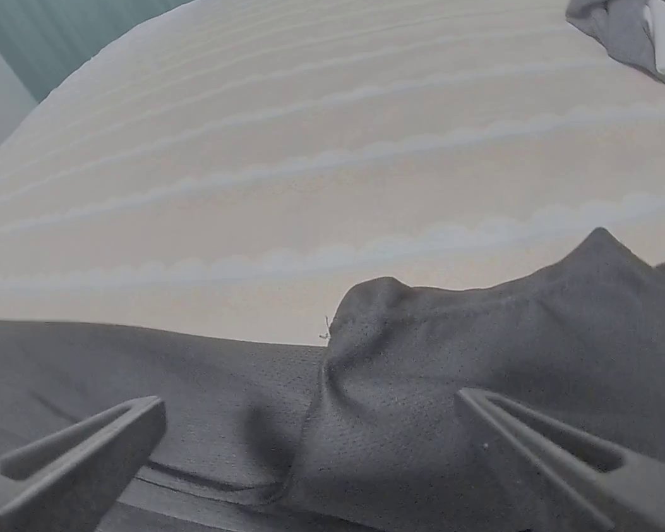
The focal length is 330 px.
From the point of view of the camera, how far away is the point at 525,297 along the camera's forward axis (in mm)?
119

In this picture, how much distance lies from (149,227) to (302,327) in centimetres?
14.5

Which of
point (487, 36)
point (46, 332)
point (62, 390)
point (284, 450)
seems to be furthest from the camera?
point (487, 36)

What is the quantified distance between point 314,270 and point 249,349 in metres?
0.05

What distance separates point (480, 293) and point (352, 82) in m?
0.21

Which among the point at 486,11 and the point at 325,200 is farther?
the point at 486,11

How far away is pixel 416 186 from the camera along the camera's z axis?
179 mm

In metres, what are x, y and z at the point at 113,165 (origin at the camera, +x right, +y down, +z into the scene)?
(-0.225, -0.101, 0.284)

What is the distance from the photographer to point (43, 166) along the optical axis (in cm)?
35.5

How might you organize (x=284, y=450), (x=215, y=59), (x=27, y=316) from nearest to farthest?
(x=284, y=450) → (x=27, y=316) → (x=215, y=59)

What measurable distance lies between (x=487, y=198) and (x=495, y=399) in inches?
4.43

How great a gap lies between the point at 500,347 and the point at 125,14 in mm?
1933

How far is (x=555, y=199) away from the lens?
6.04 inches

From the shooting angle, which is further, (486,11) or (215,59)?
(215,59)

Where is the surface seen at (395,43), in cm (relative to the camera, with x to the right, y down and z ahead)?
(6.8, -22.1, 28.6)

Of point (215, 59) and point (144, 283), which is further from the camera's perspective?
point (215, 59)

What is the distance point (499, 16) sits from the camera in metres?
0.28

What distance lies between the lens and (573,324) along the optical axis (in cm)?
10.4

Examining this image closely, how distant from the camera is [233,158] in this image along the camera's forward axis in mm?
233

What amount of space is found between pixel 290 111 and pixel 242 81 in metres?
0.11

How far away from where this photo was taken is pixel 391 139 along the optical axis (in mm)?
205

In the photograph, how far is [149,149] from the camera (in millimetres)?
280

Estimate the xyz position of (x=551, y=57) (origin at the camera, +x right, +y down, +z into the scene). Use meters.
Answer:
(0.196, -0.175, 0.224)
